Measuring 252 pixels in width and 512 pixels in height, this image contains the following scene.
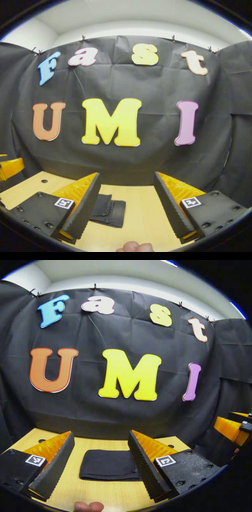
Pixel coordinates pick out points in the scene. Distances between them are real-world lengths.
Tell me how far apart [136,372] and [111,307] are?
478mm

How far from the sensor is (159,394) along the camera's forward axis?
671 millimetres

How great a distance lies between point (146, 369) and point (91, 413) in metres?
0.407

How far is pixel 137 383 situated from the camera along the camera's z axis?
0.612 m

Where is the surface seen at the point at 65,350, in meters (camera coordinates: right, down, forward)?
(-0.308, -0.216, 0.494)

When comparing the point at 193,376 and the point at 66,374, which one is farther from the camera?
the point at 193,376

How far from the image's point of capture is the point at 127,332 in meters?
0.562

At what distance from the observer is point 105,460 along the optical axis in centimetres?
43.5

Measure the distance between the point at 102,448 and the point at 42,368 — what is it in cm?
64.8

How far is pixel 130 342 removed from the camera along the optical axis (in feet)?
1.881

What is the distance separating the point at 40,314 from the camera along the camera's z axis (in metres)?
0.403

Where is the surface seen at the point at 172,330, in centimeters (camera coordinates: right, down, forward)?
(34.6, -43.0, 65.2)

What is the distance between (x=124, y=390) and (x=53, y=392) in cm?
39.1

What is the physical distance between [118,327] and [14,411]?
0.917m

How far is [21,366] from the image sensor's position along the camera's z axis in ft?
1.403

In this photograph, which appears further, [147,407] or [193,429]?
[193,429]

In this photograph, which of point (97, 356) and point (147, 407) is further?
point (147, 407)

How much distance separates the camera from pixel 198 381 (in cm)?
72.0

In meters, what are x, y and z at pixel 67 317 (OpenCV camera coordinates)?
(-0.309, -0.457, 0.460)

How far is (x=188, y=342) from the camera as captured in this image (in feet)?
2.302

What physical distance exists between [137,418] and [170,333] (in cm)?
67.4
